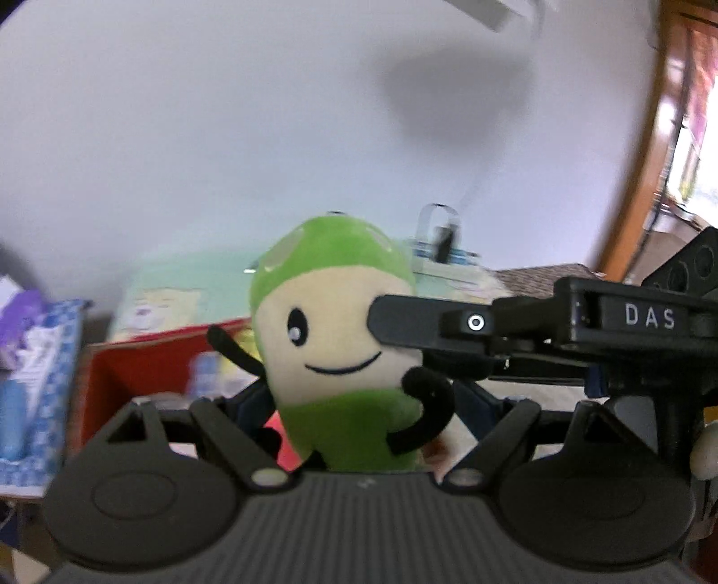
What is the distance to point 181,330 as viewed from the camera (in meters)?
0.286

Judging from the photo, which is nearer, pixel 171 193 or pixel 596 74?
pixel 171 193

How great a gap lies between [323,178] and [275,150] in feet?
0.384

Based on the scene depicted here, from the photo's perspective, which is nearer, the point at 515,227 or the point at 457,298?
the point at 457,298

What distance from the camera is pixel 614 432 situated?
0.222 ft

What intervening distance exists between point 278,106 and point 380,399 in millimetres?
584

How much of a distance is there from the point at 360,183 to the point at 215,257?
341 mm

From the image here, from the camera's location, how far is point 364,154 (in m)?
0.643

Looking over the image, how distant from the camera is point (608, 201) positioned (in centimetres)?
106.6

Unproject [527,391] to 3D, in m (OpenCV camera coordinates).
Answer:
(0.238, 0.140, 0.449)

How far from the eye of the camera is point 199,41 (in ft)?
1.265

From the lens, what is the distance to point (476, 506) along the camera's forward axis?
0.049 meters

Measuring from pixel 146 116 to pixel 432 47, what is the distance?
57.3cm

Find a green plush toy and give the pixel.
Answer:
(334, 342)

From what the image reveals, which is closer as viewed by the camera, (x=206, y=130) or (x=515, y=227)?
(x=206, y=130)

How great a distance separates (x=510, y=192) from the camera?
0.849 m

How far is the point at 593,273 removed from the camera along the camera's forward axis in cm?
113.1

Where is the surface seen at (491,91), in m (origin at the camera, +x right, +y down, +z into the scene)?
(0.288, -0.489, 0.640)
